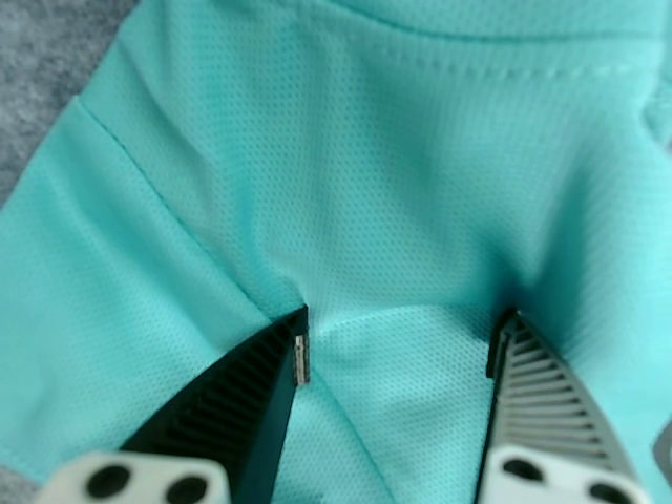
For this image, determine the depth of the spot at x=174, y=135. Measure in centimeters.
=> ~10.4 cm.
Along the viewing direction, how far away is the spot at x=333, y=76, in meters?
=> ~0.099 m.
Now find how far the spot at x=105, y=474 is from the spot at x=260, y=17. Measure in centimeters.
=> ~8.6 cm.
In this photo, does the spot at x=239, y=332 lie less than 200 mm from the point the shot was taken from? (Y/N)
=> Y.
